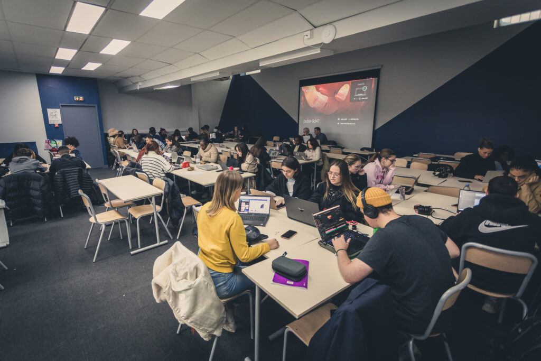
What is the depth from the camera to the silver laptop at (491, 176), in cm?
411.3
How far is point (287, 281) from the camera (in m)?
1.67
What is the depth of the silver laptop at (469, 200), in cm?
284.2
